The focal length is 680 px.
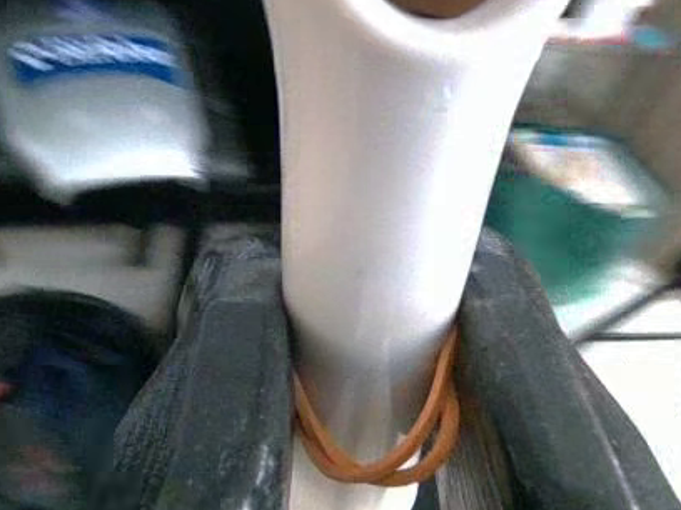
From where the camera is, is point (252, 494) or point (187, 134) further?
point (187, 134)

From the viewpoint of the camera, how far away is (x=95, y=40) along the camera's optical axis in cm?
58.1

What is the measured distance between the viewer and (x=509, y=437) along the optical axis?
6.2cm

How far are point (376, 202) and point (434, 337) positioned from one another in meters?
0.020

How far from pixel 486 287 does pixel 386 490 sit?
1.39 inches

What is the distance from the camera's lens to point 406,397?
0.080 meters

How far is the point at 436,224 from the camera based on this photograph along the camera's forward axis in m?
0.066

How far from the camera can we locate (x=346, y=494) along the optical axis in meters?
0.095

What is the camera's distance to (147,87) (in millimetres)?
584

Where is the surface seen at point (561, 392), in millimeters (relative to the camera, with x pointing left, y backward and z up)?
(-20, -63, -12)

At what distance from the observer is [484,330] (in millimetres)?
69

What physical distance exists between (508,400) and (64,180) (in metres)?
0.522

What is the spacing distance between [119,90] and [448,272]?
0.556 m

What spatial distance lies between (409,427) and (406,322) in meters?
0.018

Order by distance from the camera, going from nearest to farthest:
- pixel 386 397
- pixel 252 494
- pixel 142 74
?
pixel 252 494, pixel 386 397, pixel 142 74

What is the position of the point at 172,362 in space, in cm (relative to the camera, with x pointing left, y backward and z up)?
(1.7, -6.8, -1.1)

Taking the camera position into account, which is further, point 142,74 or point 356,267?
point 142,74

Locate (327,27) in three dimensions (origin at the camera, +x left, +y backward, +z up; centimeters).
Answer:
(0.1, -5.8, 2.0)

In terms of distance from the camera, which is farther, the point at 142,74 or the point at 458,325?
the point at 142,74

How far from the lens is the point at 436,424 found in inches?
3.03

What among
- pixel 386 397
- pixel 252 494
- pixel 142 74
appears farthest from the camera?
pixel 142 74

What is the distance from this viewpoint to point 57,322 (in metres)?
0.707

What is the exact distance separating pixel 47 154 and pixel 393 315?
0.518m
